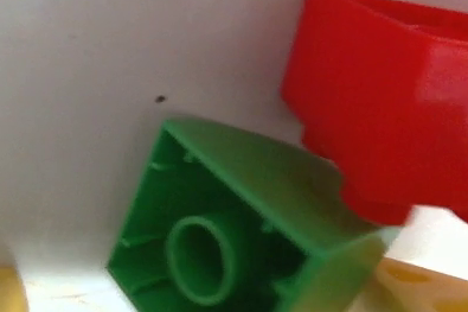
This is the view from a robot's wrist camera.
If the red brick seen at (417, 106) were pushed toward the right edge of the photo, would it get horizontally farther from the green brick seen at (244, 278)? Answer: Yes.
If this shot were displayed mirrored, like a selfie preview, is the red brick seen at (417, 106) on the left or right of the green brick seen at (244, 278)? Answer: Left.
